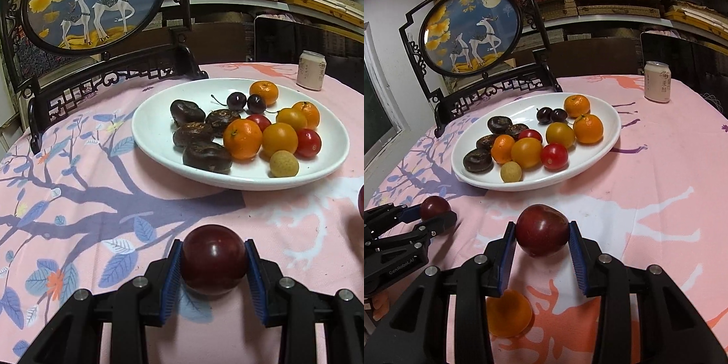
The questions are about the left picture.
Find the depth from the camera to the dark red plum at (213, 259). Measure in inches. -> It's about 4 inches away.
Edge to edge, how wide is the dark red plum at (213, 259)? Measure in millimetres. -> The dark red plum at (213, 259): about 35 millimetres.
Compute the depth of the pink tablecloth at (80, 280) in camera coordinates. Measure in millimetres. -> Estimated at 118 millimetres.
